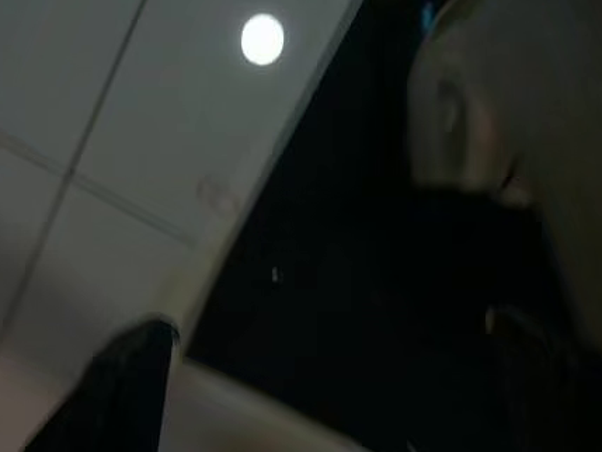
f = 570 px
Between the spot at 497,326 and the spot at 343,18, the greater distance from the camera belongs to the spot at 343,18.
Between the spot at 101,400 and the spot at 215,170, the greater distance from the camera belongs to the spot at 215,170.
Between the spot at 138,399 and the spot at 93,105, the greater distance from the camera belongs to the spot at 93,105.
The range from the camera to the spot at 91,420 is 7.4 cm.
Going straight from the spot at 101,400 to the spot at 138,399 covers 1.0 cm.
